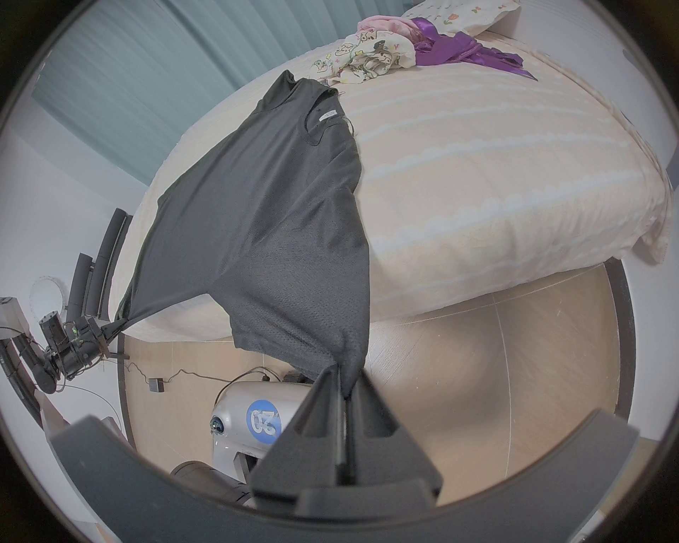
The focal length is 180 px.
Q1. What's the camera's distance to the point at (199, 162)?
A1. 38.2 centimetres.

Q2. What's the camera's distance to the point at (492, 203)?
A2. 13.1 centimetres.

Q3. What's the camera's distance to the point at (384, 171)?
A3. 17.3 centimetres.

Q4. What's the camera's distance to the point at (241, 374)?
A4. 63.4 centimetres.

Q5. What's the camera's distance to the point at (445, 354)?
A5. 42.9 centimetres.

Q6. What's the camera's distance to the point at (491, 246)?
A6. 14.4 centimetres.

